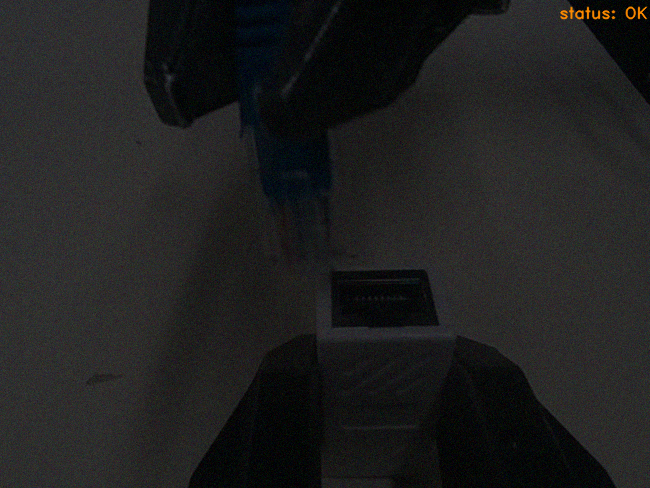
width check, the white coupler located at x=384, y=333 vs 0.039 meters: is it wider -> no
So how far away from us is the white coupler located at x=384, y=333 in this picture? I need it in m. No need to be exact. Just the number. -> 0.08
